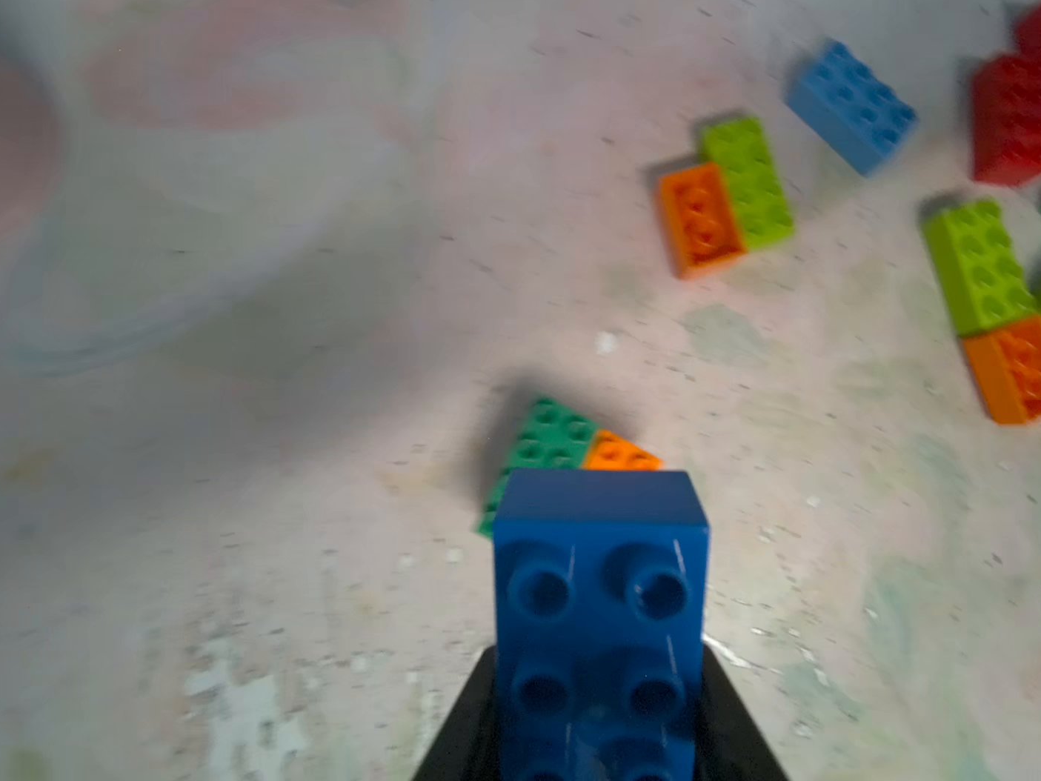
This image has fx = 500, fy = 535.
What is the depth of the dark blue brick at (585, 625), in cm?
7.3
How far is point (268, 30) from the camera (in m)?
0.272
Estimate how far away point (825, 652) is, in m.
0.262
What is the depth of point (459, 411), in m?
0.259
